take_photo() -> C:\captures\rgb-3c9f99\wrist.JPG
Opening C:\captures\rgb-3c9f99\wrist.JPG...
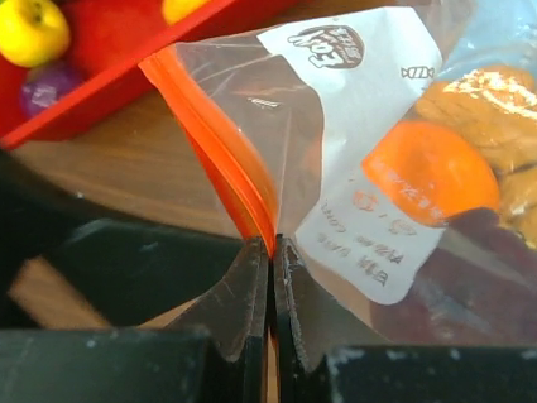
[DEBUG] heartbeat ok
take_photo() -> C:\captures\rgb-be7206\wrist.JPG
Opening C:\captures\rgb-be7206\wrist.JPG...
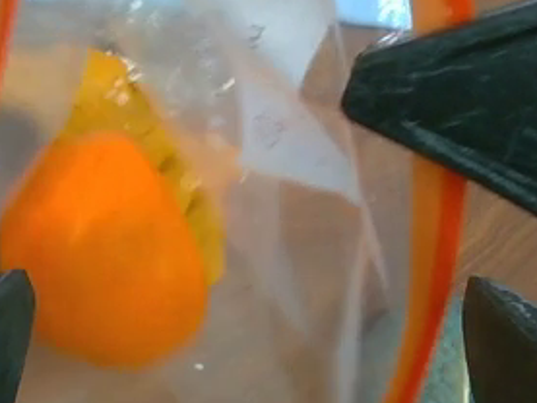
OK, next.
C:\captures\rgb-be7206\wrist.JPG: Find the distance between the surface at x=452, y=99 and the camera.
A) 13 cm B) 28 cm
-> A
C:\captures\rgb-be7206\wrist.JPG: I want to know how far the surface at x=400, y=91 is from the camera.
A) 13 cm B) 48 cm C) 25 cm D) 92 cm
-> A
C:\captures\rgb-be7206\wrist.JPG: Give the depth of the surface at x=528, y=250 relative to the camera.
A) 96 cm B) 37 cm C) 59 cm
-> C
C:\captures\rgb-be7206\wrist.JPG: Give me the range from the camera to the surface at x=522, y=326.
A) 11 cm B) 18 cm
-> A
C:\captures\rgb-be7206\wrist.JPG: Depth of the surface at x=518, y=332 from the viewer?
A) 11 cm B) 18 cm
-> A
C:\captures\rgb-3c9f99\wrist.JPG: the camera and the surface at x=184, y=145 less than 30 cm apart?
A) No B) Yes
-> A
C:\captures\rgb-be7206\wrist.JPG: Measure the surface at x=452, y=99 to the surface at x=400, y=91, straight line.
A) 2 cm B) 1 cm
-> B
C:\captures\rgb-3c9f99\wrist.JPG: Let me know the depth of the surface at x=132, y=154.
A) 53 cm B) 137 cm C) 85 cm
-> A
